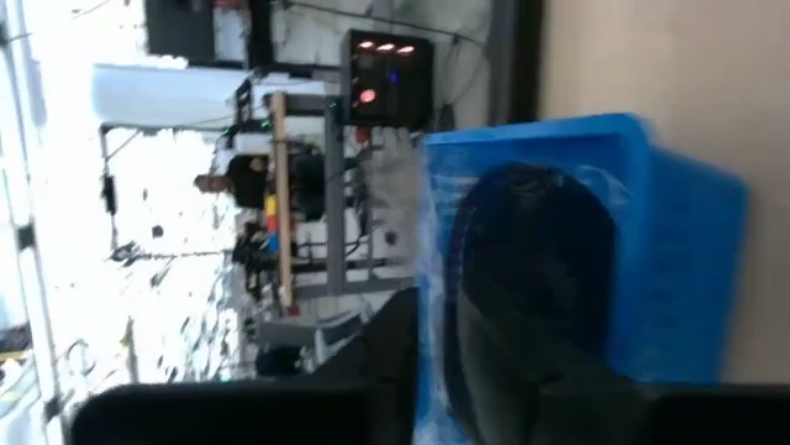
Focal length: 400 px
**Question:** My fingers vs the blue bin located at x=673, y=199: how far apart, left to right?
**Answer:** Right: 1.9 in

